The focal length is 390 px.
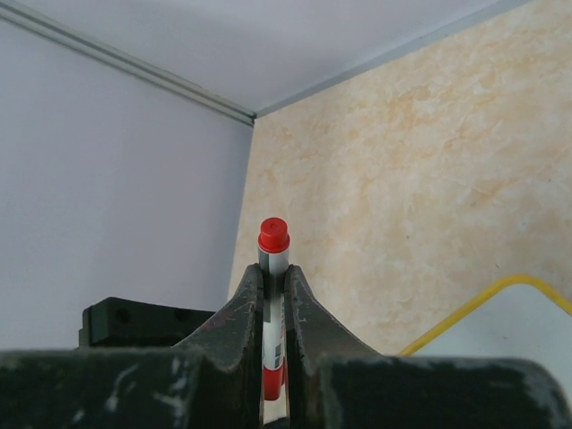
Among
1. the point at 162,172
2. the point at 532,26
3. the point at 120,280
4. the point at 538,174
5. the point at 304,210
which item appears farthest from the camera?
the point at 162,172

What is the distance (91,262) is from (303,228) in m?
0.42

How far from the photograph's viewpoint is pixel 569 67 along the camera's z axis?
439 mm

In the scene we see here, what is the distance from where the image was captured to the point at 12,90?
697mm

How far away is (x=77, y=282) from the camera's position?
2.430ft

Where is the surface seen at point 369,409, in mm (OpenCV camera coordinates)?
(7, 15, 30)

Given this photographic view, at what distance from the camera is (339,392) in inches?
1.22

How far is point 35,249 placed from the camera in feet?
2.30

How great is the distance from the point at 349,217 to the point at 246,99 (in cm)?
44.0

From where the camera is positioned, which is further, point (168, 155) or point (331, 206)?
point (168, 155)

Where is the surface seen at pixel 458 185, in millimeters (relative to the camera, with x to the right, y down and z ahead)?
(228, -38, 512)

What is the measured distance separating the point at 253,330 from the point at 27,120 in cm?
80.3

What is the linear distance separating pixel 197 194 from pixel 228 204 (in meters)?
0.09

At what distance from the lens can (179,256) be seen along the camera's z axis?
873 mm

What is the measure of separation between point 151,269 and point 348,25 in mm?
611

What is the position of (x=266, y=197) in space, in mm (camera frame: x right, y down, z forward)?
(-42, -37, 852)

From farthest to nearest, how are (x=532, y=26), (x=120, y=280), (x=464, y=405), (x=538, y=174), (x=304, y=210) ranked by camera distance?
(x=120, y=280) > (x=304, y=210) > (x=532, y=26) > (x=538, y=174) > (x=464, y=405)

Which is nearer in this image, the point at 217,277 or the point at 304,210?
the point at 304,210

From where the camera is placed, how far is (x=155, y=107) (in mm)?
862

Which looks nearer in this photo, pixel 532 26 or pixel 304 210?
pixel 532 26

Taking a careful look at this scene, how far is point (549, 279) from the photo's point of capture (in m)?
0.41

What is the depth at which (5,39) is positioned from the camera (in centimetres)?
69.8

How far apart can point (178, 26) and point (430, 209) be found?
1.772 ft
